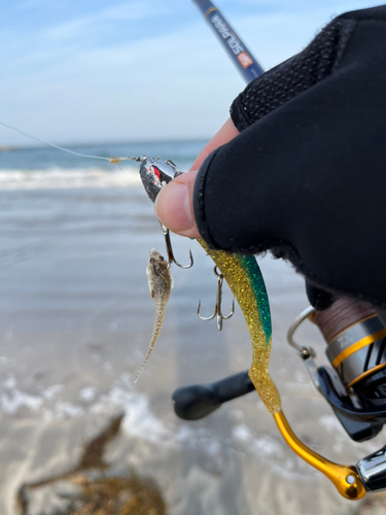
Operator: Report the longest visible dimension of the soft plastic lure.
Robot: 0.094 metres
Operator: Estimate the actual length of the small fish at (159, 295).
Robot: 0.048 metres
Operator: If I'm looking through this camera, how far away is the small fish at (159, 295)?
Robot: 0.188 metres
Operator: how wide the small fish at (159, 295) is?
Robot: 0.007 metres
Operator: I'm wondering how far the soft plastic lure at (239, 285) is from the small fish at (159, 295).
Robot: 0.029 metres
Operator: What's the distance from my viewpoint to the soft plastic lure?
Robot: 0.179 metres
